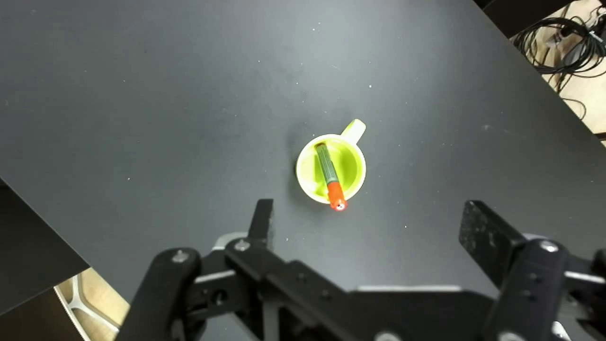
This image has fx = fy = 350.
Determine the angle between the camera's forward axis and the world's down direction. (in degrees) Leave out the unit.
3

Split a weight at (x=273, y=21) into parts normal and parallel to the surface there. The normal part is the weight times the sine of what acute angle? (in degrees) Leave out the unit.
90

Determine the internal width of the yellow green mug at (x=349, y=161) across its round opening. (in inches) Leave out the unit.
3.0

